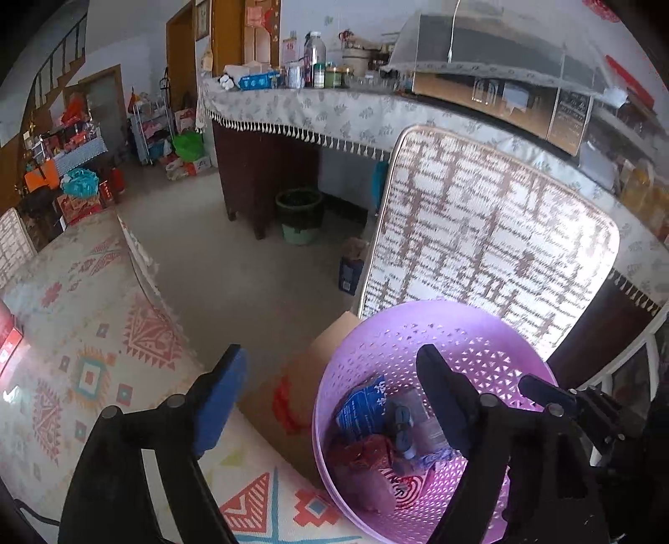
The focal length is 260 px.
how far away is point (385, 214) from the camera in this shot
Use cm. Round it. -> 43
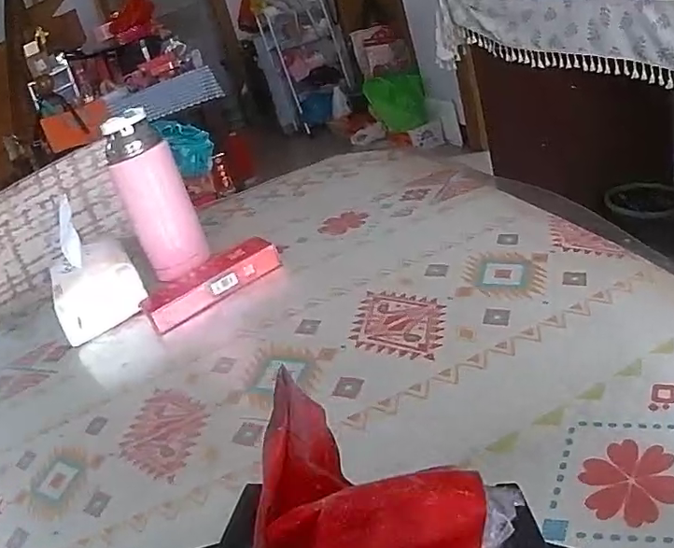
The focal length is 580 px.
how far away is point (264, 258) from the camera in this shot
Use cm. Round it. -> 55
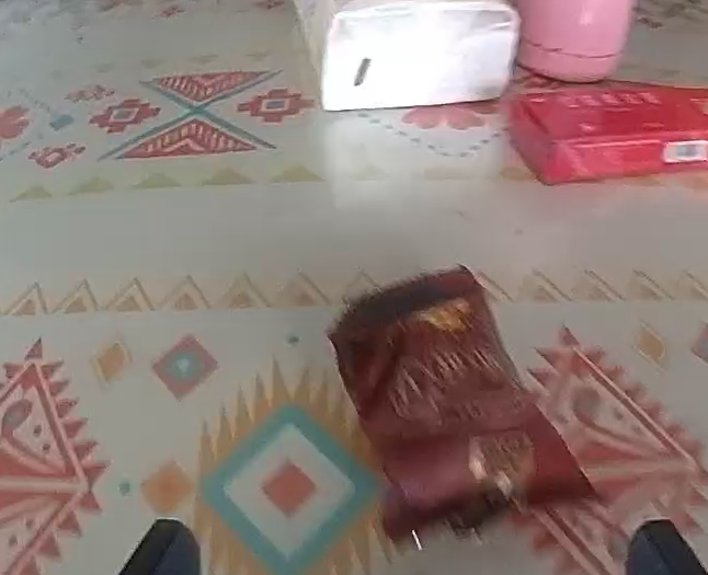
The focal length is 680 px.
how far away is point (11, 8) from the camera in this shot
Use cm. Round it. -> 48
